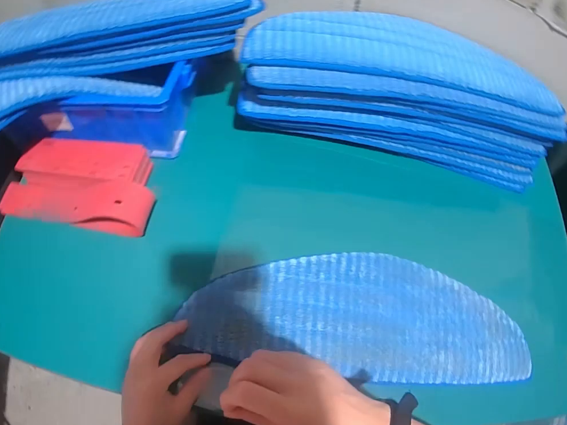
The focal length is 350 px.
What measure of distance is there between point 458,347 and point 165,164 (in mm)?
485

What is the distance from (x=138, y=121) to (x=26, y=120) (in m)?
0.23

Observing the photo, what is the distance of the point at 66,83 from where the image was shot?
1.267ft

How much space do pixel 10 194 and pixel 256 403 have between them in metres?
0.50

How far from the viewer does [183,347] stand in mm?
363

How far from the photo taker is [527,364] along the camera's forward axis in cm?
38.1

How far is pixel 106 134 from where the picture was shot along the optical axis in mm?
466

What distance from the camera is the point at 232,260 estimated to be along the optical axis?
45.1 centimetres

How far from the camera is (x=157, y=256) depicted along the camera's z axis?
436 mm

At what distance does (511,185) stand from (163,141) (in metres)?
0.60

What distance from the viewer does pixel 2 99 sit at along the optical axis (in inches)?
13.30

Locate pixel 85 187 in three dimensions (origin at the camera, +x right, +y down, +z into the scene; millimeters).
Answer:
(-274, -40, 432)

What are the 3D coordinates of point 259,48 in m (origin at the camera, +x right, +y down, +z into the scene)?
(-0.029, -0.215, 0.420)

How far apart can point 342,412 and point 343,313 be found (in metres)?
0.18

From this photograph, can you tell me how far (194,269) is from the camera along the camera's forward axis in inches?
17.19

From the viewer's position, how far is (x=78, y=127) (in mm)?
466

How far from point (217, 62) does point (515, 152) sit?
1.784 feet

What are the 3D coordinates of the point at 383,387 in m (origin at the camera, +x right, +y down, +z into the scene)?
(0.127, 0.213, 0.383)
